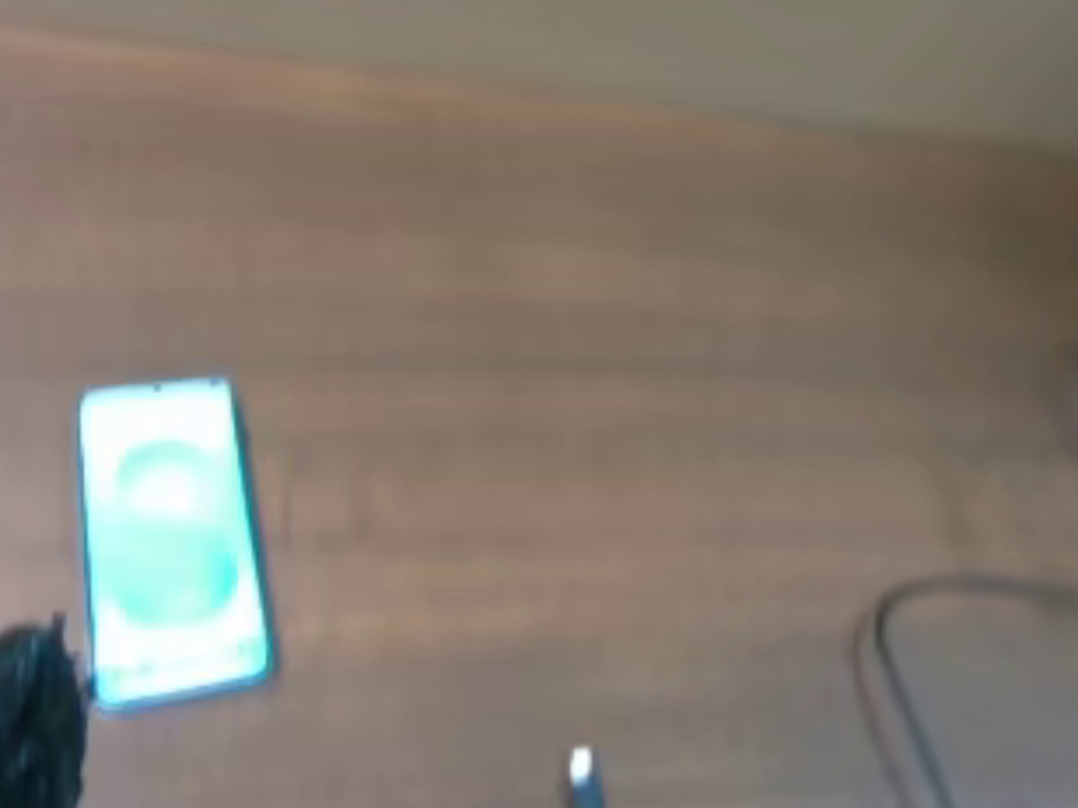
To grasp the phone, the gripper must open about 7.0 centimeters.
